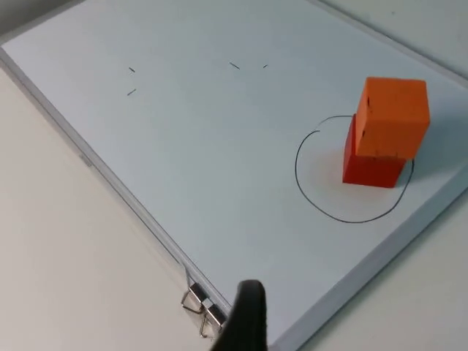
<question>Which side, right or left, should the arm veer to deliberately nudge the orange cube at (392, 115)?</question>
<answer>right</answer>
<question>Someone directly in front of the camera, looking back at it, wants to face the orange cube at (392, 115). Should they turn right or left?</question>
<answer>left</answer>
